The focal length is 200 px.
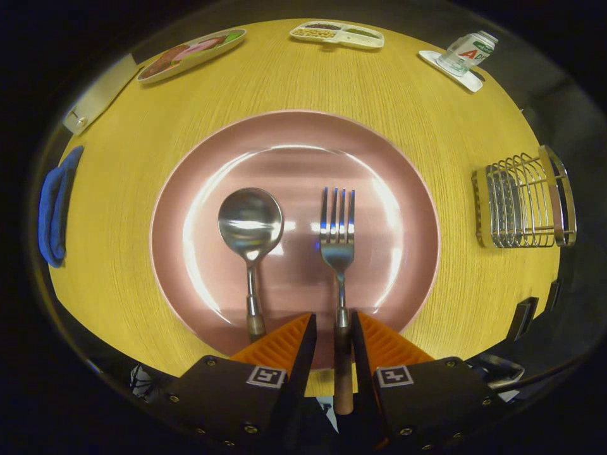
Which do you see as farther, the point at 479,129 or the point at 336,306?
the point at 479,129

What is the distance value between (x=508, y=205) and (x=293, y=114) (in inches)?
8.65

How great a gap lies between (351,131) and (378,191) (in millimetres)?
58

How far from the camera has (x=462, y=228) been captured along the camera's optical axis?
15.9 centimetres

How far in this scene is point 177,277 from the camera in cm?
13.1

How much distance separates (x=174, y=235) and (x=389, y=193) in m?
0.17

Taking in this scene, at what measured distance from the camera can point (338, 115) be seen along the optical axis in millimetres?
125

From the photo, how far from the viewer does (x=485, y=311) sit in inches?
5.73

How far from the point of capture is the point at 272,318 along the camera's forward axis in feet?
0.46

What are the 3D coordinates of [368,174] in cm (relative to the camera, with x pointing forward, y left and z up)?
(14.8, -4.9, 4.8)

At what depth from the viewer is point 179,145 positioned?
16.4 centimetres

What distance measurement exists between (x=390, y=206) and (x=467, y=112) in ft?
0.84

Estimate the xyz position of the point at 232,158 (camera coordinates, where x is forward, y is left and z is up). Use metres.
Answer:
(0.146, 0.058, 0.062)

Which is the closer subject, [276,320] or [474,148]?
[276,320]

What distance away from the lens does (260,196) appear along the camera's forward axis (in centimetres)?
14.3

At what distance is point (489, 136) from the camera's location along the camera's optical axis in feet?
0.57

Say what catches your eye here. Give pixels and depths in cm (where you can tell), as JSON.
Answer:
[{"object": "picture card", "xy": [192, 54]}, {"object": "metal spoon", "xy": [250, 224], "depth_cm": 13.8}, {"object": "pink plate", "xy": [300, 129], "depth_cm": 14.1}, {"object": "wire cutlery holder", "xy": [524, 202]}, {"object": "white coaster", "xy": [469, 82]}, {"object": "matching fork", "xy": [337, 243], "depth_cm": 14.3}]
